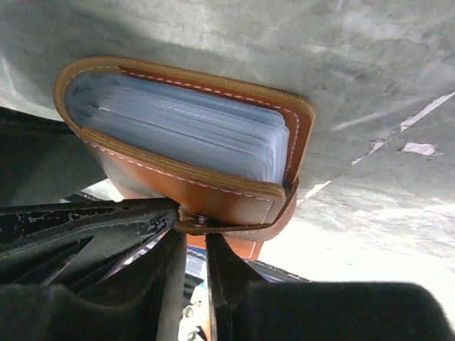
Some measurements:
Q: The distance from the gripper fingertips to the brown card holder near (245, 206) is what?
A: 2 in
